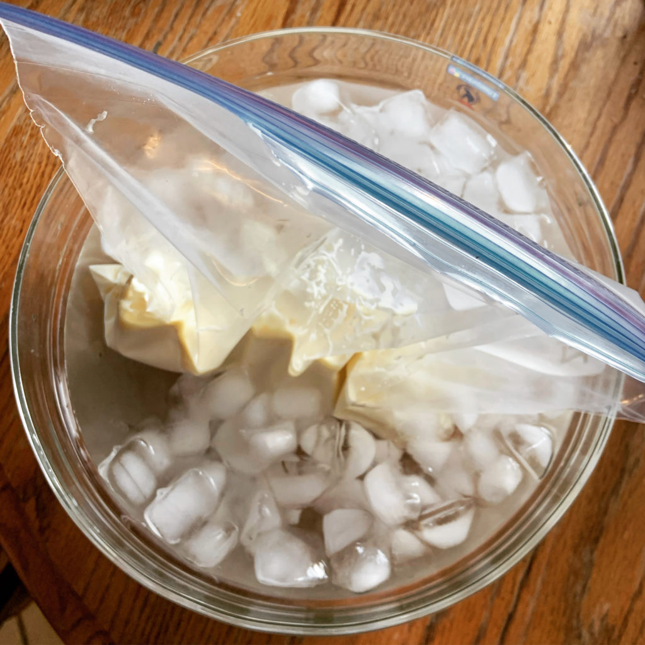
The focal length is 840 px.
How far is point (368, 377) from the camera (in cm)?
34.6
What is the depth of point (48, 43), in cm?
27.0
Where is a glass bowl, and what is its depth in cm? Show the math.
Location: (74, 231)
Opposite edges: (114, 560), (502, 86)
Size in the image = sqrt((502 - 114)^2 + (560 - 86)^2) = 613 px
True size ≈ 25.9 cm
Distance from the camera = focal length * true size / size in the image = 840 * 25.9 / 613 = 35.5 cm
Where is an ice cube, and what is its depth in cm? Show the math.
Location: (186, 502)
Opposite edges: (153, 532), (223, 466)
Size in the image = sqrt((223 - 153)^2 + (532 - 466)^2) = 96 px
True size ≈ 4.0 cm
Distance from the camera = focal length * true size / size in the image = 840 * 4.0 / 96 = 35.0 cm
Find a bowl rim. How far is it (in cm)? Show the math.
Location: (302, 627)
Opposite edges: (122, 568), (569, 148)
Size in the image = sqrt((569 - 122)^2 + (568 - 148)^2) = 613 px
True size ≈ 24.7 cm
Distance from the camera = focal length * true size / size in the image = 840 * 24.7 / 613 = 33.8 cm
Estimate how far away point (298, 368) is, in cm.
34.8
